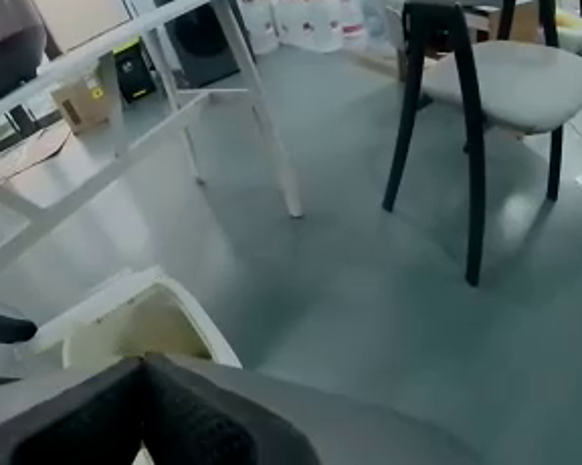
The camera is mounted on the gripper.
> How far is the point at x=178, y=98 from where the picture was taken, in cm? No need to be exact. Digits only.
103
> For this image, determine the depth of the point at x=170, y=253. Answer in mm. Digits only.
1120
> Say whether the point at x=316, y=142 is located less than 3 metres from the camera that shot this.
Yes
